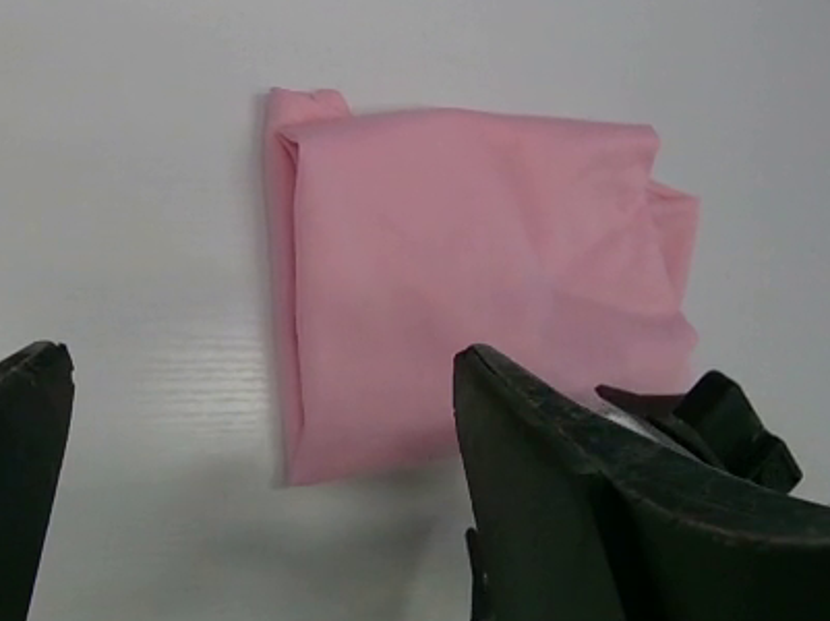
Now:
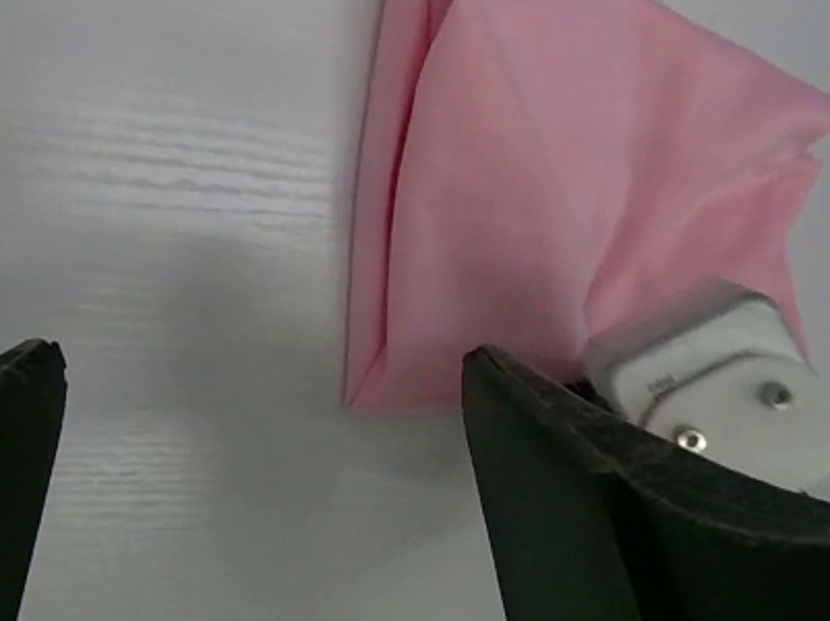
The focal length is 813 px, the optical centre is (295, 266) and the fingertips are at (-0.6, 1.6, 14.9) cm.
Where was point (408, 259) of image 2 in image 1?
[313, 353]
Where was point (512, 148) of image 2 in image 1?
[380, 252]
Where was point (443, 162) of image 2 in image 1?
[329, 275]
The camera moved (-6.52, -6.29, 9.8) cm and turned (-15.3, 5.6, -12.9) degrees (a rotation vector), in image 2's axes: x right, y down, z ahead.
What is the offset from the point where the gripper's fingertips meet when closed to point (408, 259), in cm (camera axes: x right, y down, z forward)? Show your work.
Same point in image 1: (313, 353)
Lens distortion: small
Corrected for the turn = (313, 353) rotated by (15.3, -5.6, 12.9) degrees = (238, 129)
Disparity in x = 238 - 408 = -170 px
Pixels from centre = 238 - 295 = -57 px
Depth = (focal length * move right - pixels from centre * move ahead) / disparity = (813 * (-6.52) - (-57) * 9.8) / (-170) = (-5300.76 - (-558.6)) / (-170) = -4742.16 / (-170) = 27.9 cm
Right of the camera = (x - centre x) * depth / focal length = (408 - 295) * 27.9 / 813 = 3.9 cm
Down from the camera = (y - centre y) * depth / focal length = (259 - 266) * 27.9 / 813 = -0.2 cm
From the fingertips = (right, down, depth) - fingertips = (3.9, -0.2, 27.9) - (-0.6, 1.6, 14.9) = (4.5, -1.8, 13.0) cm
If I closed now, would that point be between the fingertips? no
